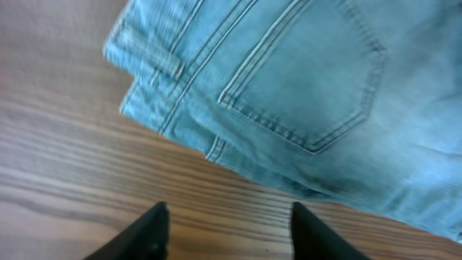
So if I just push forward from here, do I pass within 0.04 meters of the denim?
no

Report the distance the denim lies ahead of the fingertips along the gripper's heading. Measure in m. Leave out the unit.
0.133

